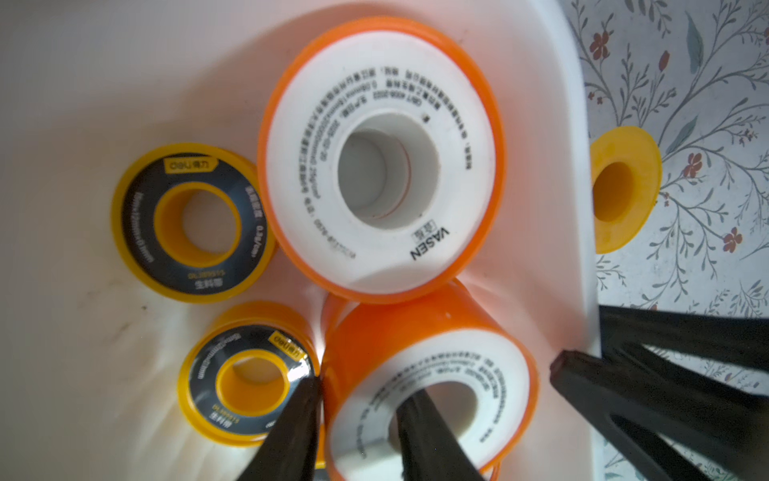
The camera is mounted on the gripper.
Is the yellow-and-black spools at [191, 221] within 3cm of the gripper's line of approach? No
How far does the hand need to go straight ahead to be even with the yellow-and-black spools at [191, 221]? 3.5cm ahead.
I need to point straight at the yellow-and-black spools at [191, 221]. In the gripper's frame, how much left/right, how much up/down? You'd move 6.8cm left and 4.6cm up.
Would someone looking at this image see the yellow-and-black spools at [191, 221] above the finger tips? Yes.
